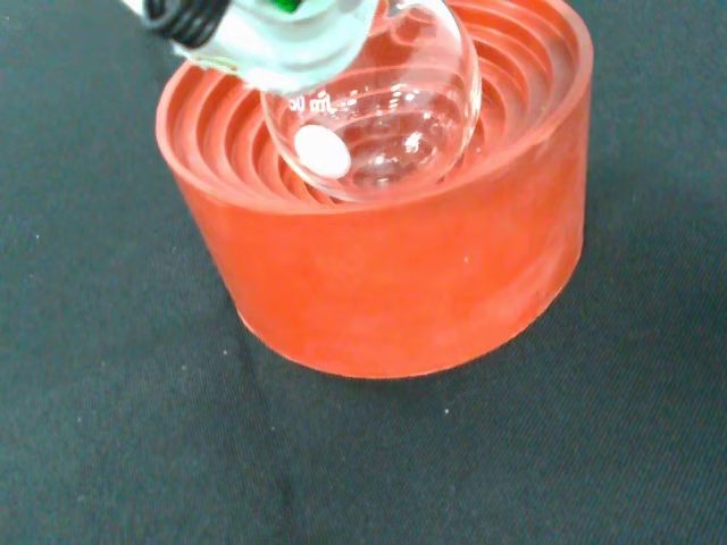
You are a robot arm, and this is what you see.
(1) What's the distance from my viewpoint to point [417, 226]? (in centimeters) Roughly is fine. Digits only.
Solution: 13
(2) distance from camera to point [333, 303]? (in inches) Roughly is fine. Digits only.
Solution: 6
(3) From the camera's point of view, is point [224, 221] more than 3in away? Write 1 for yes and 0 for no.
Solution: 1
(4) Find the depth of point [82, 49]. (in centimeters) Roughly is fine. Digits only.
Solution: 29
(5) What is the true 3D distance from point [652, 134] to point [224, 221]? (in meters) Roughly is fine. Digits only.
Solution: 0.13
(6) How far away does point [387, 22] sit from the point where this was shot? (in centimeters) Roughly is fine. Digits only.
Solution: 14
